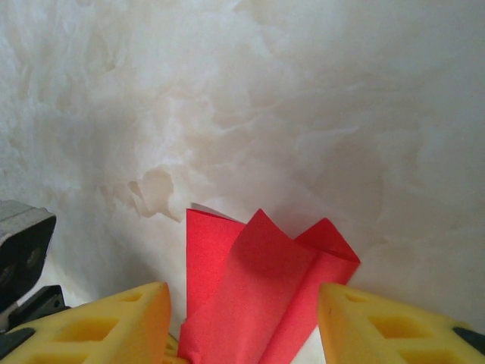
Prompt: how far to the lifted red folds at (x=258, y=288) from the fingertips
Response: About 21 mm.

